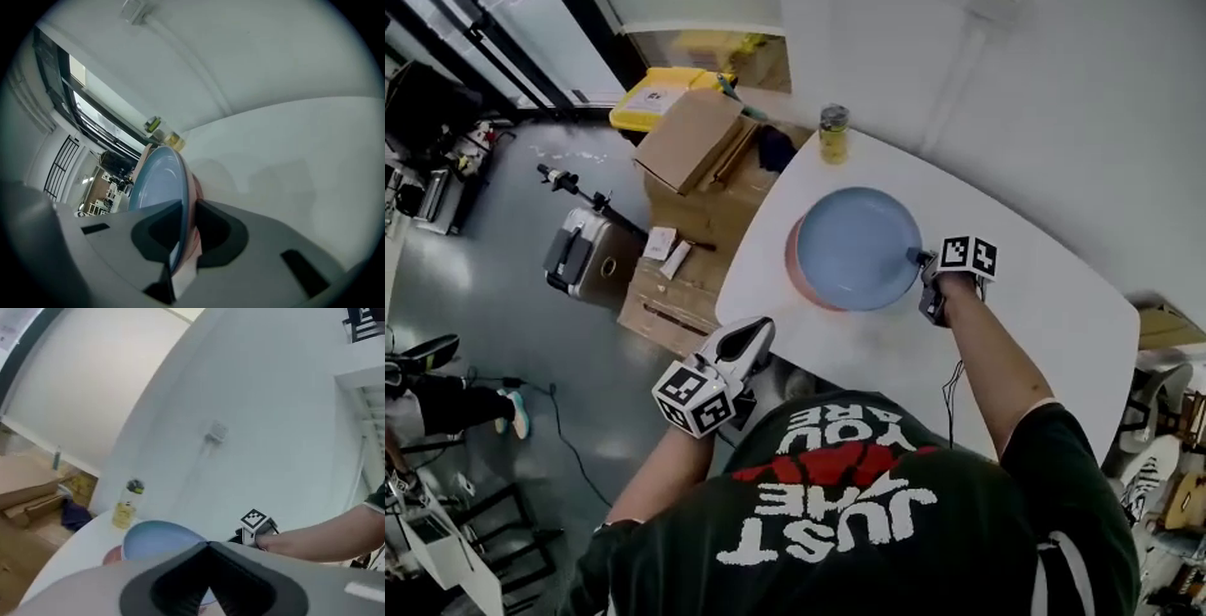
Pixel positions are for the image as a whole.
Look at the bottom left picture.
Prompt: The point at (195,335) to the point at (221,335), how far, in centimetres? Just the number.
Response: 15.0

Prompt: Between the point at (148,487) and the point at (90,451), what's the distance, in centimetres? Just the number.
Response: 45.9

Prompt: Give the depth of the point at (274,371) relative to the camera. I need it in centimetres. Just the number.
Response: 77.7

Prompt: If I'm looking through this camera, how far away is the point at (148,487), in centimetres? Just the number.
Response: 65.1

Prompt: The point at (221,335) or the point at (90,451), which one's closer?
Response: point at (221,335)

